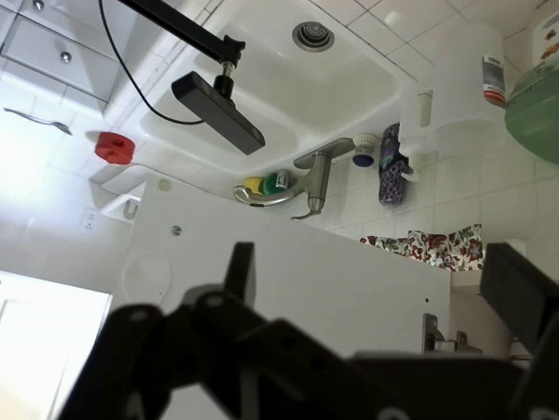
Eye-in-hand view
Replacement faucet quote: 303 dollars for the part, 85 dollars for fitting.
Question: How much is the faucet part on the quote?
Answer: 303 dollars

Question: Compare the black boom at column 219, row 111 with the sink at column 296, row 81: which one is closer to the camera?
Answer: the black boom

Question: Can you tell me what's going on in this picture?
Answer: It's a tilted view of a kitchen sink with a metal faucet, a black arm holding a dark bar-shaped device over it, an open white cabinet door, and the dark gripper at the bottom edge.

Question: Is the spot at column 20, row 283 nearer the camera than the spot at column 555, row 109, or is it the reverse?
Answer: the spot at column 555, row 109

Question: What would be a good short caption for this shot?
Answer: Tilted view of a kitchen sink

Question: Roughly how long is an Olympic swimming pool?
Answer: An Olympic swimming pool is 50 meters long.

